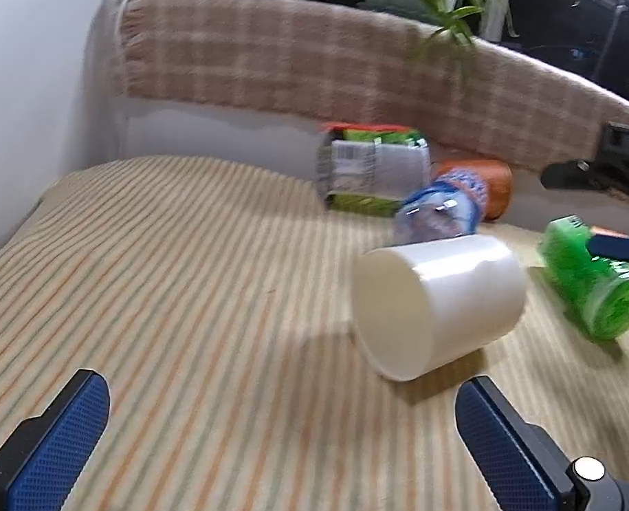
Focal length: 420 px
Give me the depth of pixel column 14, row 31. In cm, please.
27.1 centimeters
Given 19 centimeters, is pixel column 227, row 22 nearer the camera than that? (Y/N)
N
What distance separates pixel column 161, row 485 from the camera? In cm, please.
15.3 centimeters
